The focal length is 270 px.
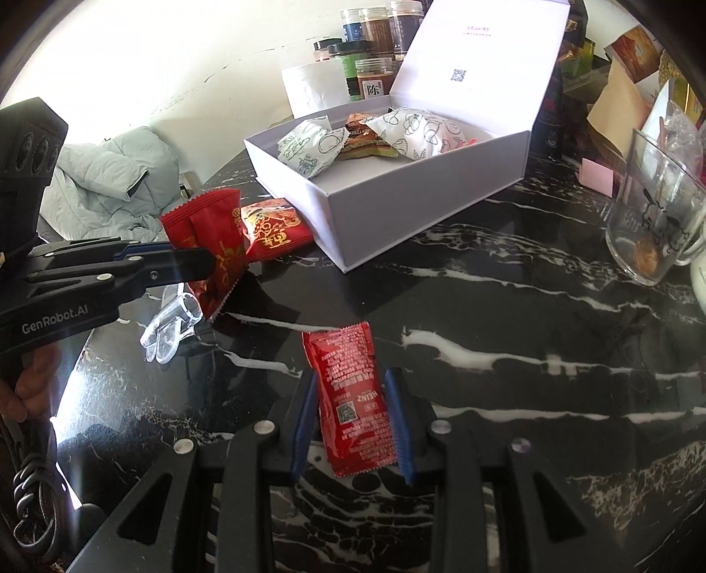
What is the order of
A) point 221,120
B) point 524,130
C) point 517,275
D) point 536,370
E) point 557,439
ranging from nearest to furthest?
point 557,439
point 536,370
point 517,275
point 524,130
point 221,120

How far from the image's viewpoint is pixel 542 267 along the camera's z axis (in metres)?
0.155

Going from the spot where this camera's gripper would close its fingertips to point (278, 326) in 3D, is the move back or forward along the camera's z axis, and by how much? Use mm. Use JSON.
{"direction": "forward", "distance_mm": 34}

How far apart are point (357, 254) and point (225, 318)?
10.1 cm

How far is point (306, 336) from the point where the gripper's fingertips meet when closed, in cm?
3.5

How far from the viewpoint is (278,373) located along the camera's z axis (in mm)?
144

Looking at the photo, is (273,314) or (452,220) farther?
(452,220)

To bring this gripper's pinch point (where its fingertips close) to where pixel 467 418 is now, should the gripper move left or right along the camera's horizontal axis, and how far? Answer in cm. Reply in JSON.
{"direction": "right", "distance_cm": 5.4}

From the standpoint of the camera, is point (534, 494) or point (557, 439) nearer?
point (534, 494)

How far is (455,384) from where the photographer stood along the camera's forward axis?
0.124 meters

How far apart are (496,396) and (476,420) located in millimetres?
16

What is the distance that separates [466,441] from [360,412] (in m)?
0.057

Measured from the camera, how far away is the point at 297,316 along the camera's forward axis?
0.544 ft

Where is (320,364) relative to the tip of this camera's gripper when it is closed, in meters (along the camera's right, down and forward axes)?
(-0.016, -0.007, 0.004)

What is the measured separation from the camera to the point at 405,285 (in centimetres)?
16.6

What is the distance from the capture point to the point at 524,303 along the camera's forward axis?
14.2 cm

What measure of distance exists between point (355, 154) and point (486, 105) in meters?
0.163

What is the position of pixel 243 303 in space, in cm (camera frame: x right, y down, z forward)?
(-7.5, -0.1, 18.1)

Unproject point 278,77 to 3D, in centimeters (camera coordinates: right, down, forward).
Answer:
(-16.9, -53.9, 45.4)

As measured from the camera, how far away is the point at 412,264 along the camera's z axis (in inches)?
6.90

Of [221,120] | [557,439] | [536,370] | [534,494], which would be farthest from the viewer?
[221,120]

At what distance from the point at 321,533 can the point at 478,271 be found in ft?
0.573

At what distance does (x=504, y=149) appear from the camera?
7.00 inches

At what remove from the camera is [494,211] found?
0.196m

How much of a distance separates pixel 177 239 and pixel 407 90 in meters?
0.347

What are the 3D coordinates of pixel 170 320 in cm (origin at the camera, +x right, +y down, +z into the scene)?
(-13.0, 1.1, 16.5)

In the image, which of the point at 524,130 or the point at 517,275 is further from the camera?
the point at 524,130
